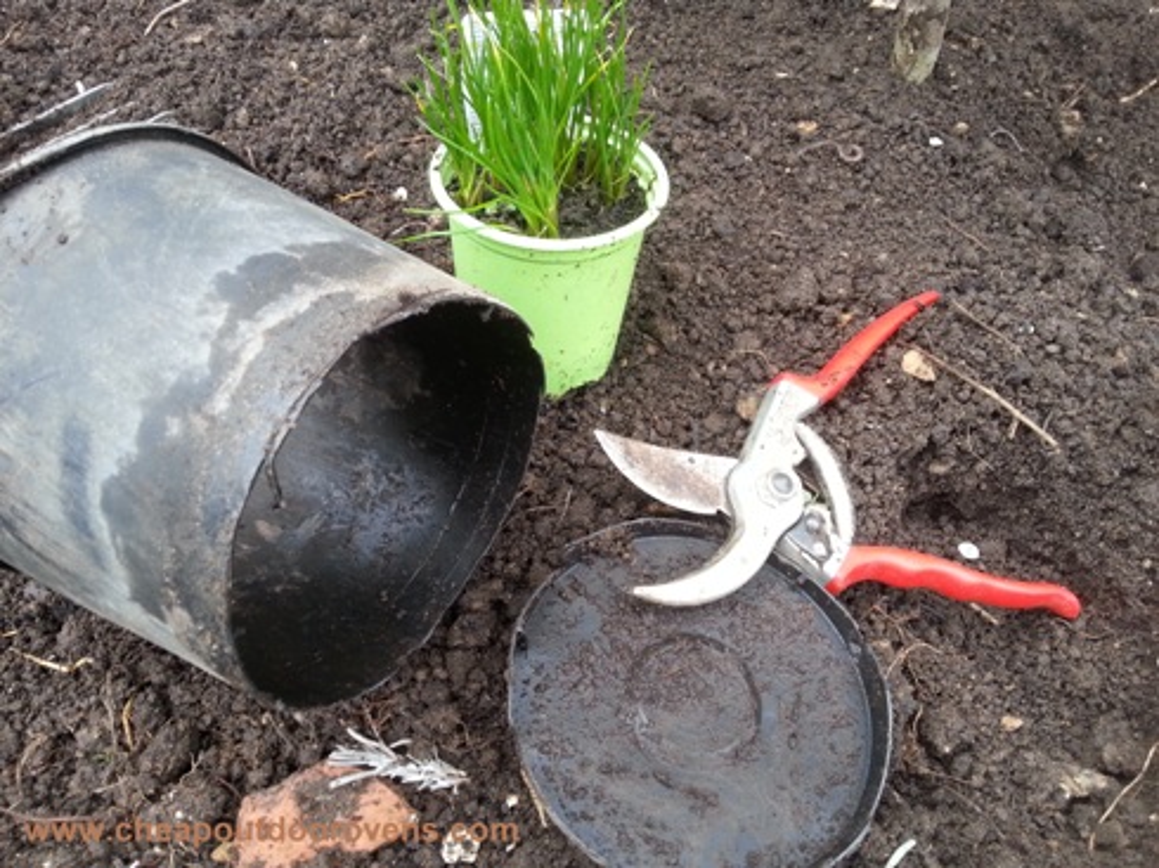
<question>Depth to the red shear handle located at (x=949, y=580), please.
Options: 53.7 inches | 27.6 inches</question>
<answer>27.6 inches</answer>
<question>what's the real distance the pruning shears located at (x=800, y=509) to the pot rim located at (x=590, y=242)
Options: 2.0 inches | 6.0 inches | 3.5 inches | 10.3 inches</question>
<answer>6.0 inches</answer>
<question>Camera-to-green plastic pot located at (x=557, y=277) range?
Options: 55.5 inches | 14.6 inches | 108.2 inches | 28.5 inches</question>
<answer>28.5 inches</answer>
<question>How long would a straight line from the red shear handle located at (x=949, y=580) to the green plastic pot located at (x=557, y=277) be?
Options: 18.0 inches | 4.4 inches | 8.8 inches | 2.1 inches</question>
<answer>8.8 inches</answer>
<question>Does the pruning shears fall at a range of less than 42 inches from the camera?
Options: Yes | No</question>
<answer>Yes</answer>
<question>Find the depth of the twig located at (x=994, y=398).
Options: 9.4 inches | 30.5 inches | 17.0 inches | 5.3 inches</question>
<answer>30.5 inches</answer>
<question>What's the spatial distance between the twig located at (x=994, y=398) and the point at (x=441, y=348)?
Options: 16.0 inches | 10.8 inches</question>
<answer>10.8 inches</answer>
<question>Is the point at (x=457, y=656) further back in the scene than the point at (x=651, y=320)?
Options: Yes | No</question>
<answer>No</answer>
